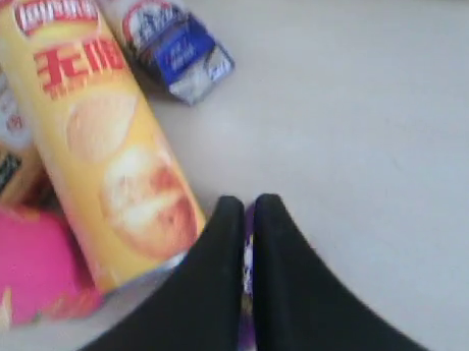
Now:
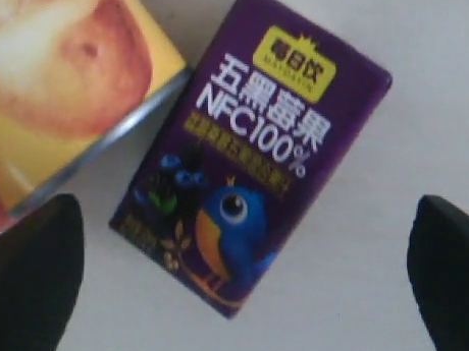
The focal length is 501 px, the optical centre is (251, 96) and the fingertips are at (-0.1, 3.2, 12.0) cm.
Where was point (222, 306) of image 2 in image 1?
out of view
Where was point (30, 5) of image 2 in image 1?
[149, 196]
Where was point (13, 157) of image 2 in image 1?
[117, 265]
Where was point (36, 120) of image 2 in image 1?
[138, 248]
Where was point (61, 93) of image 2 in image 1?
[153, 236]
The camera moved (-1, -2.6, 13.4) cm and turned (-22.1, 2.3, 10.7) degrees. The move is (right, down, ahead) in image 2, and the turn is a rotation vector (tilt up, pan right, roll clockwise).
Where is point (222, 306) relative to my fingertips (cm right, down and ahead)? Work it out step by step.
Match in image 1: out of view, so can't triangulate
Depth ≈ 15.4 cm
Right of the camera = (x − centre x) × depth / focal length = (222 − 251) × 15.4 / 501 = -0.9 cm
Down from the camera = (y − centre y) × depth / focal length = (306 − 96) × 15.4 / 501 = 6.5 cm
Offset = (right, down, depth) − fingertips = (-0.9, 6.5, 15.4) − (-0.1, 3.2, 12.0) = (-0.8, 3.3, 3.4) cm
If I closed now, would that point be between the fingertips? no
